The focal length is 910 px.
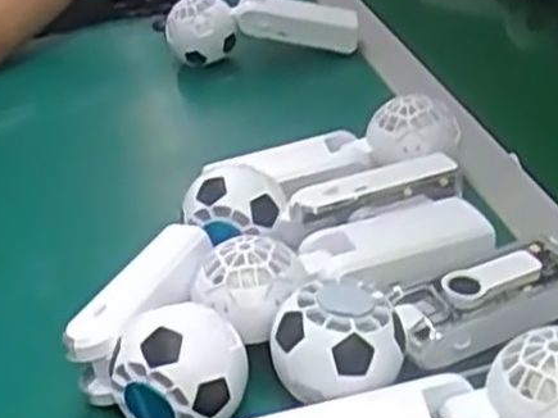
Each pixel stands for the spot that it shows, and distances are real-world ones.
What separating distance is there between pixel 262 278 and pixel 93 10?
0.639m

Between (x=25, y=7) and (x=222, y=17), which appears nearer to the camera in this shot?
(x=222, y=17)

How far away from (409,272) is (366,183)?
2.78 inches

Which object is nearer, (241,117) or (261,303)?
(261,303)

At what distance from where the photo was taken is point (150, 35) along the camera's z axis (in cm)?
95.5

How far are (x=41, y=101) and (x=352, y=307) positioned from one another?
0.454 metres

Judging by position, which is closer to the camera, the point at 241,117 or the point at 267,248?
the point at 267,248

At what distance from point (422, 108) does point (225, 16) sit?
0.287m

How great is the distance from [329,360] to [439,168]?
181 millimetres

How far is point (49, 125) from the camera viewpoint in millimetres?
761

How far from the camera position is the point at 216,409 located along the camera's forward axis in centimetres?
42.8

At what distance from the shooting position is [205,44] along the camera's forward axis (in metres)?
0.820

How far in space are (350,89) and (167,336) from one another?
491 millimetres

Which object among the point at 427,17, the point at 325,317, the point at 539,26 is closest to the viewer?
the point at 325,317

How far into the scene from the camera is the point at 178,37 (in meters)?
0.823

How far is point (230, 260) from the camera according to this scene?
0.477 meters

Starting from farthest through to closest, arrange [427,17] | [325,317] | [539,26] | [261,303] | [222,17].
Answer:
[427,17] > [539,26] > [222,17] > [261,303] > [325,317]

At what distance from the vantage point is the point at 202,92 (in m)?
0.820

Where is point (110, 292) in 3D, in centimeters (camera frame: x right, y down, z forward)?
(-8.6, 4.3, 47.8)

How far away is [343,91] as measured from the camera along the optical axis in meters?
0.865

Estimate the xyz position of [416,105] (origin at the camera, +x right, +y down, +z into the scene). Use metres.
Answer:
(0.091, -0.068, 0.598)

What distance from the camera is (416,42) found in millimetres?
989

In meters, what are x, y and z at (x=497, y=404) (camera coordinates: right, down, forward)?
(0.096, 0.086, 0.399)
